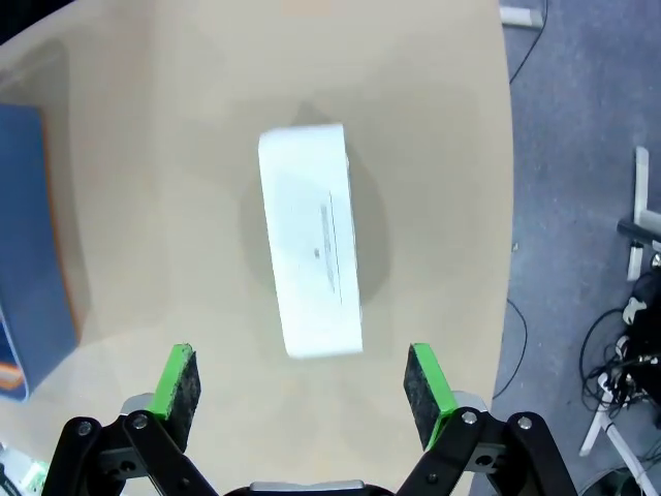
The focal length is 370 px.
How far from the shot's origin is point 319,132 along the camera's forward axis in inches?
7.70

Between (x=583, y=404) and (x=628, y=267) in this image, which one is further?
(x=583, y=404)

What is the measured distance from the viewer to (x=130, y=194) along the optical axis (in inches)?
11.13

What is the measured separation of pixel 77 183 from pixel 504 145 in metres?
0.36

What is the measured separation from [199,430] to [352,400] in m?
0.17

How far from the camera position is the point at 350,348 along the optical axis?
8.84 inches

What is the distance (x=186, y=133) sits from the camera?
0.27 meters

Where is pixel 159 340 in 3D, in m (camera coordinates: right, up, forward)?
(-0.159, -0.079, 0.317)

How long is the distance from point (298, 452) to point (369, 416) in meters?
0.09

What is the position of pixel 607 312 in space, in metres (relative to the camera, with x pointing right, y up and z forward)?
(1.070, -0.223, 1.161)

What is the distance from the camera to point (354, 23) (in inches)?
9.19

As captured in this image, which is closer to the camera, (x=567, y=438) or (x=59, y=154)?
(x=59, y=154)

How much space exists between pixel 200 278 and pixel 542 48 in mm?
1241

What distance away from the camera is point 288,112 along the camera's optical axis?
255 millimetres

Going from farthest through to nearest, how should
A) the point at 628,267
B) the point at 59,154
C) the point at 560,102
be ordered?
the point at 628,267
the point at 560,102
the point at 59,154

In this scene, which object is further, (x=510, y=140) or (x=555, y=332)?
(x=555, y=332)

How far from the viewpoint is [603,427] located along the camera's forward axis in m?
1.25

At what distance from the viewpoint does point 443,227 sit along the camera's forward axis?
10.48 inches

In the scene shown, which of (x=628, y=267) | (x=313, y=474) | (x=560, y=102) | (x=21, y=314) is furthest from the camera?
(x=628, y=267)

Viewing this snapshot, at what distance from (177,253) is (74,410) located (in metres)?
0.28

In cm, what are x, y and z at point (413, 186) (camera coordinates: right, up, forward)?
(5.9, 4.9, 26.1)

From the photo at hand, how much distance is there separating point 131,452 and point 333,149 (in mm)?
167

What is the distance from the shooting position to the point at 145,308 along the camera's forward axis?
310mm
